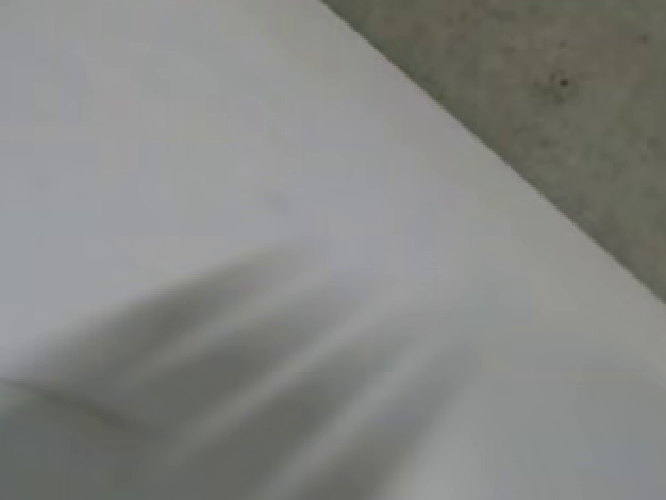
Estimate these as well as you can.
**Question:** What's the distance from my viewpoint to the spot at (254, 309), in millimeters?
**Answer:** 290 mm.

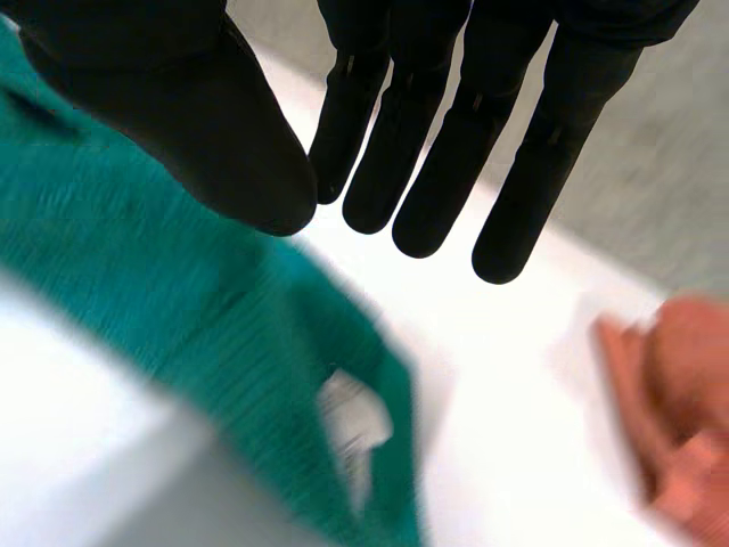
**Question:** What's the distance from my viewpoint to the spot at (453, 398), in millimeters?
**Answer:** 241 mm.

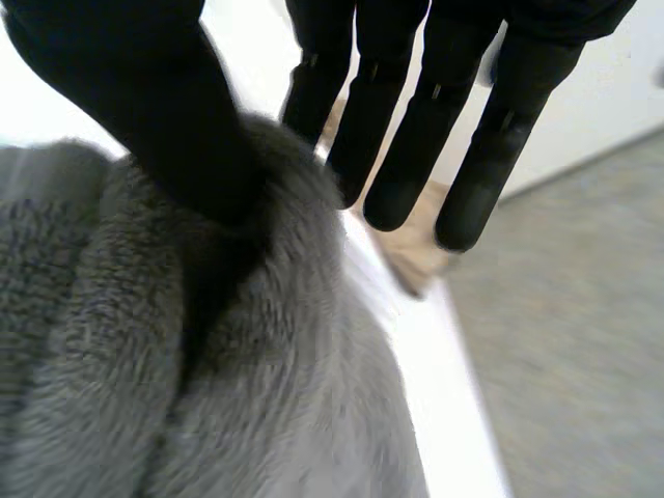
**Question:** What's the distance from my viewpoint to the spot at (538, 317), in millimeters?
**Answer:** 712 mm.

